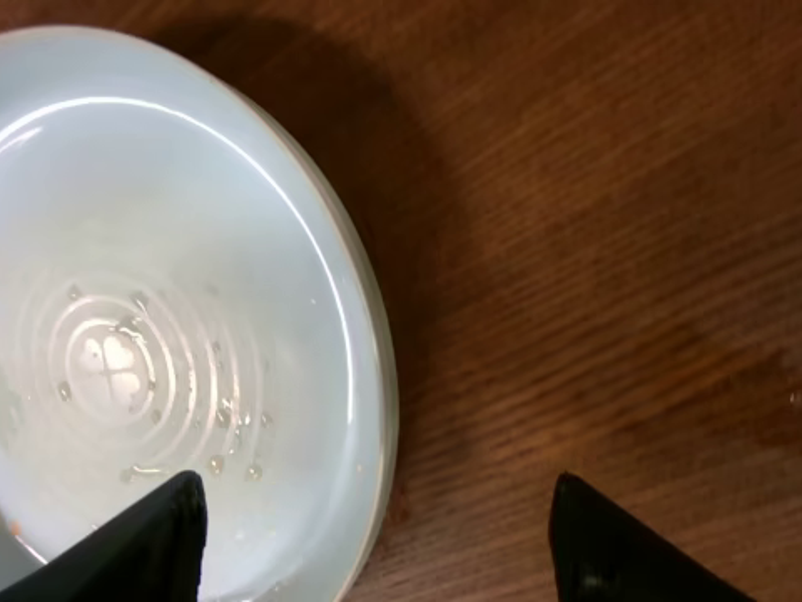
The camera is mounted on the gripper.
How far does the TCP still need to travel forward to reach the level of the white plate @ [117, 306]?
around 8.0 centimeters

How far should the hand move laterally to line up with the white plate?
8.1 centimeters to the left

